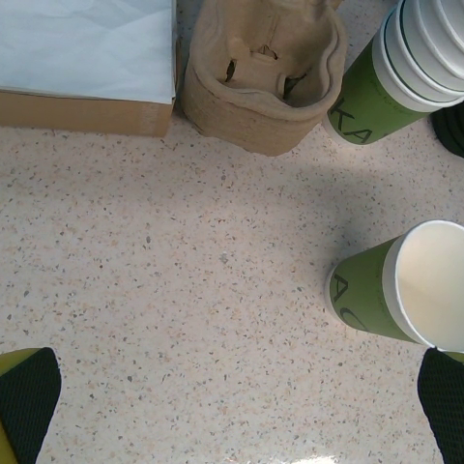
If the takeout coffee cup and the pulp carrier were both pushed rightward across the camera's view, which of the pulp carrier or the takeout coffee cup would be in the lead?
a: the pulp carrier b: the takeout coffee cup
b
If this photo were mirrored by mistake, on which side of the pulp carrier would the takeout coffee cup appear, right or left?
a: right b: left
b
